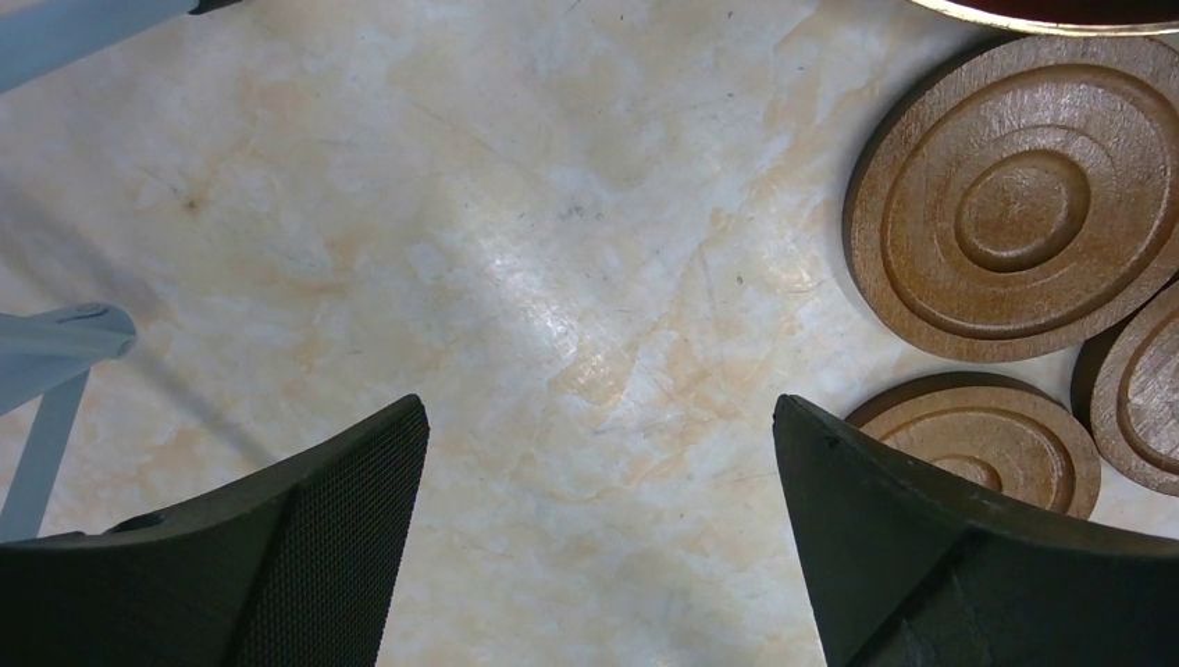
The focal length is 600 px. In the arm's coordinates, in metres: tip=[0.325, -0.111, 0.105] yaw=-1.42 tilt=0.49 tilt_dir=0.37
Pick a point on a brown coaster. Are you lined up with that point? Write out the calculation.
Brown coaster: at (1012, 204)
Spot straight below the gripper: (626, 297)
Gap right in the image ≈ 0.129 m
Gap up in the image ≈ 0.040 m
Image right, in the arm's axes = (cos(yaw), sin(yaw)) = (cos(-1.42), sin(-1.42)) = (0.150, -0.989)
Image up, in the arm's axes = (-sin(yaw), cos(yaw)) = (0.989, 0.150)
Move = gap right · image right + gap up · image up = 0.129 · (0.150, -0.989) + 0.040 · (0.989, 0.150) = (0.059, -0.122) m
Target = tip + move = (0.325, -0.111) + (0.059, -0.122) = (0.384, -0.233) m
Distance to move = √(0.059² + (-0.122)²) = 0.136 m
Lined up (within 0.02 m)? 0.136 ≥ 0.02, so no
